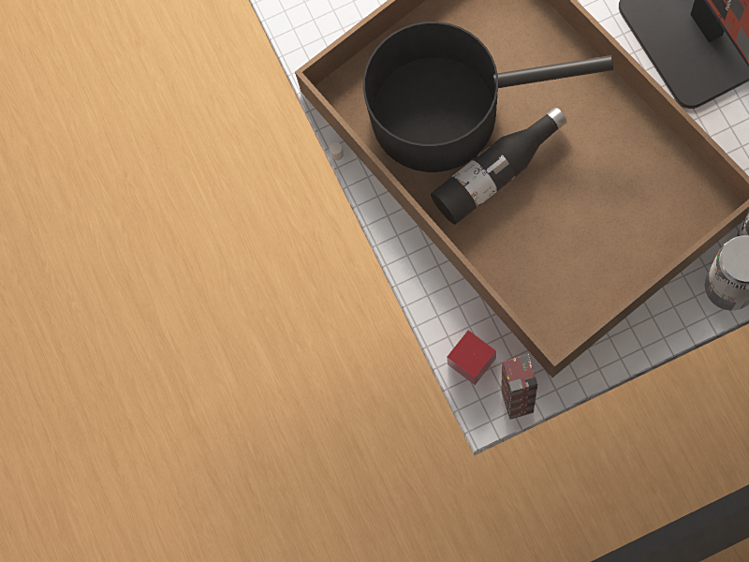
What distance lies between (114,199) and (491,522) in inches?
43.51

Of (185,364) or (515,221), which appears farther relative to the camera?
(185,364)

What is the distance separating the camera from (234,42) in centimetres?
329.8

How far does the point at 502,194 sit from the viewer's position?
7.089ft

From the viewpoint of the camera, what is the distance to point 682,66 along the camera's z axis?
7.181 ft

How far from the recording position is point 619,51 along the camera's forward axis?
2135 mm

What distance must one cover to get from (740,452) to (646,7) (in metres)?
1.113

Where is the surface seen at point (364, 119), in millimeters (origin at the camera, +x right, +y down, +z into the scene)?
(-15, -251, 2213)

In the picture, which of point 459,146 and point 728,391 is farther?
point 728,391

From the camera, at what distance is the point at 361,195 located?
2181 millimetres

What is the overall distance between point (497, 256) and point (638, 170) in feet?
0.831

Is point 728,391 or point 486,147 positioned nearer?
point 486,147

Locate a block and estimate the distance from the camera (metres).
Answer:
(471,357), 2.044 metres

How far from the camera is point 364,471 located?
299.2 centimetres

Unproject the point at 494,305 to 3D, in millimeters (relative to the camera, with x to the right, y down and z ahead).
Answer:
(176, 36, 2077)

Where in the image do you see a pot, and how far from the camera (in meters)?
(444, 94), 2.210 meters

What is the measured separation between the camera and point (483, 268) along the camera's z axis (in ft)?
6.988

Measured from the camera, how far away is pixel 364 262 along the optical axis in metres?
3.122

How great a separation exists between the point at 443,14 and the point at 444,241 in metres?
0.407
